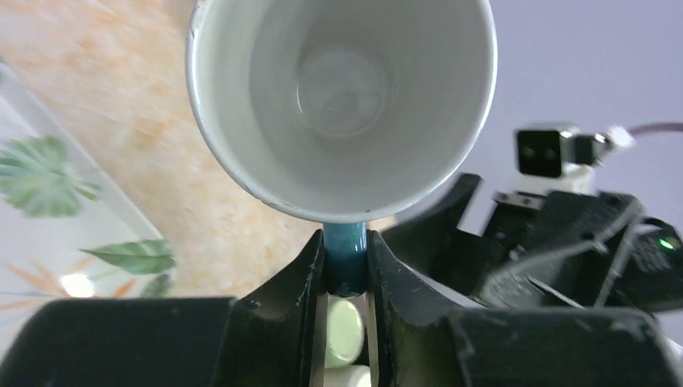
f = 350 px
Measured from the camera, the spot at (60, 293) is 10.7 inches away.
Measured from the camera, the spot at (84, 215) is 11.8 inches away.
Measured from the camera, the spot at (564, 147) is 10.4 inches away.
